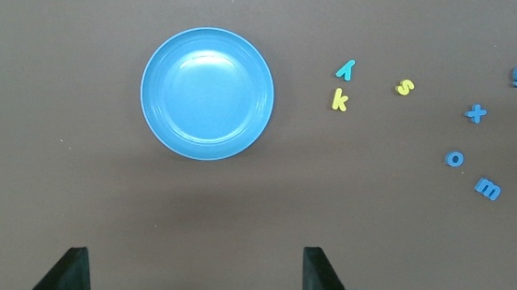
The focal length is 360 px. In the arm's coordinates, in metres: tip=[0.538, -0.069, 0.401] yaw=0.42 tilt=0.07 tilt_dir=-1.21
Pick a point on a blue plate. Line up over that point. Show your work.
Blue plate: pixel (208, 83)
Spot straight below the gripper: (214, 116)
Offset right in the picture ≈ -0.008 m
Offset up in the picture ≈ 0.051 m
Picture right, in the arm's axes = (cos(yaw), sin(yaw)) = (cos(0.42), sin(0.42)) = (0.913, 0.408)
Picture up, in the arm's axes = (-sin(yaw), cos(yaw)) = (-0.408, 0.913)
Move = offset right × picture right + offset up × picture up = -0.008 × (0.913, 0.408) + 0.051 × (-0.408, 0.913) = (-0.028, 0.043) m
New position = tip + move = (0.538, -0.069) + (-0.028, 0.043) = (0.510, -0.026) m
Distance to move = √((-0.028)² + 0.043²) = 0.051 m
Lined up to begin with (within 0.02 m)? 0.051 ≥ 0.02, so no
